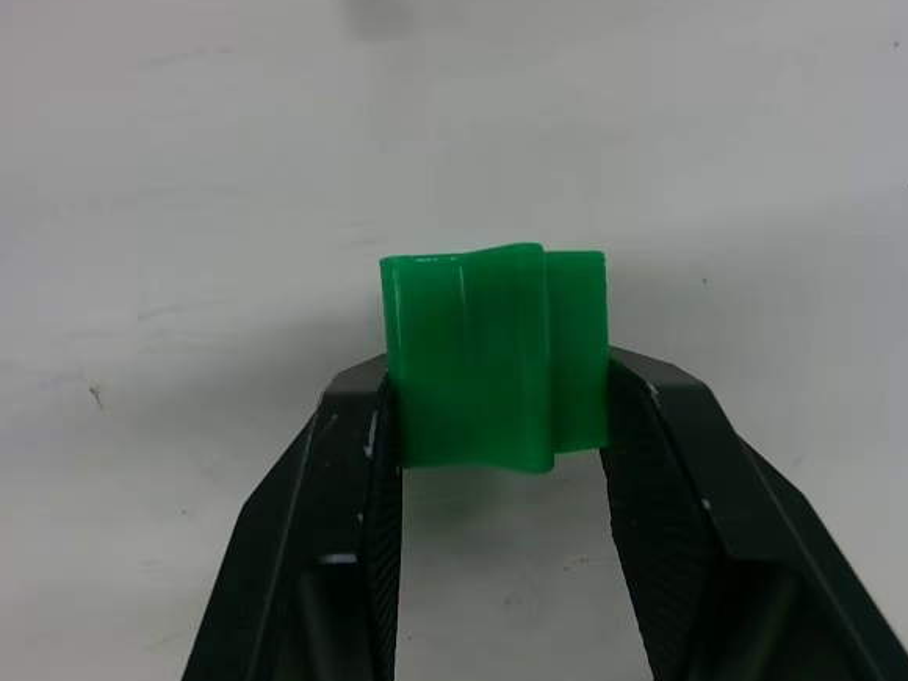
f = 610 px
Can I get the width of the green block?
1.2 inches
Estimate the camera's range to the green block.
3.2 inches
